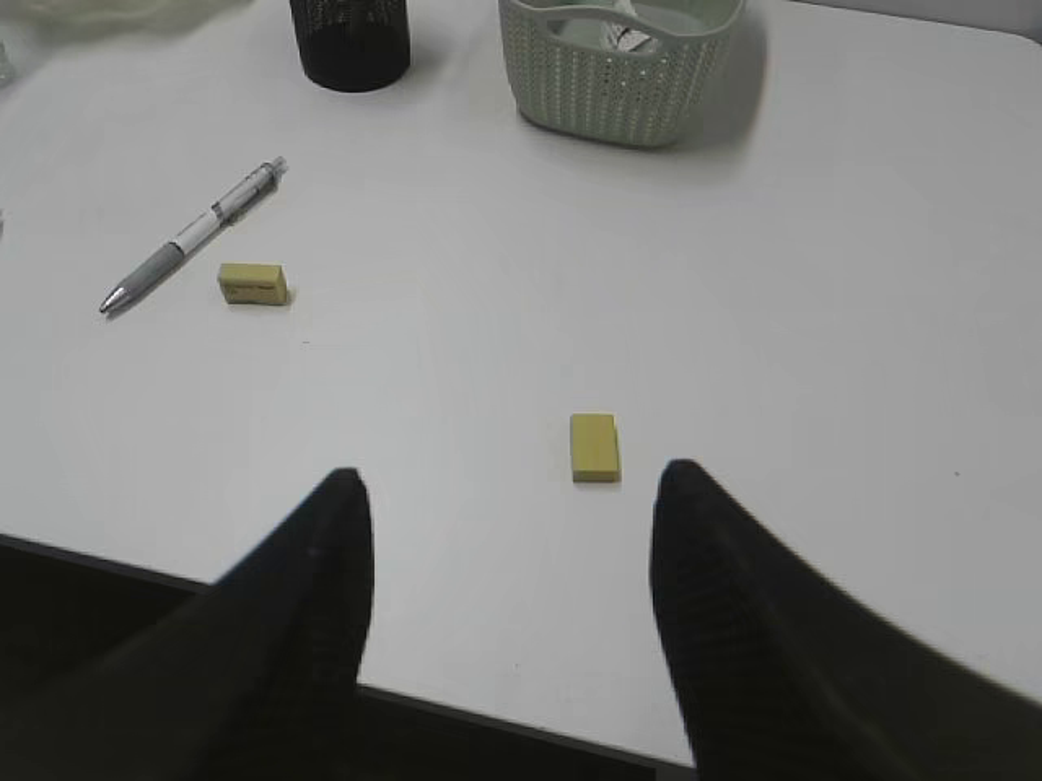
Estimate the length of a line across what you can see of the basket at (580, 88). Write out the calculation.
True size ~ 13.1 cm
Opposite edges: (508, 73), (718, 73)
Apparent size = 718 - 508 = 210 px
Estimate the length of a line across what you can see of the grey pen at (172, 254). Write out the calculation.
True size ~ 14.6 cm
Opposite edges: (103, 311), (286, 162)
Apparent size = sqrt((286 - 103)**2 + (311 - 162)**2) = 236 px
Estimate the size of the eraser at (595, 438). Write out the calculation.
True size ~ 3.4 cm
Opposite edges: (595, 414), (595, 482)
Apparent size = 482 - 414 = 68 px
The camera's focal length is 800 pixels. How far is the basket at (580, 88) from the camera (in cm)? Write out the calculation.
Distance from the camera = focal length * true size / apparent size = 800 * 13.1 / 210 = 49.9 cm
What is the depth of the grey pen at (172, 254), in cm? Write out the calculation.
Distance from the camera = focal length * true size / apparent size = 800 * 14.6 / 236 = 49.5 cm
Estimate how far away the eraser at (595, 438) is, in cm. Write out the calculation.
Distance from the camera = focal length * true size / apparent size = 800 * 3.4 / 68 = 40.0 cm
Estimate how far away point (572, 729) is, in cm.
31.3
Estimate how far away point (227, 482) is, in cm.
37.3
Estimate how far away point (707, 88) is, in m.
0.50
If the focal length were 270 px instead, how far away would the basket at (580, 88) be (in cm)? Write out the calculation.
Distance from the camera = focal length * true size / apparent size = 270 * 13.1 / 210 = 16.8 cm
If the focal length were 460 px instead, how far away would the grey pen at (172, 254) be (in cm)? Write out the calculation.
Distance from the camera = focal length * true size / apparent size = 460 * 14.6 / 236 = 28.5 cm
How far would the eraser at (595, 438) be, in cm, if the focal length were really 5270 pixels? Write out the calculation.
Distance from the camera = focal length * true size / apparent size = 5270 * 3.4 / 68 = 263.5 cm
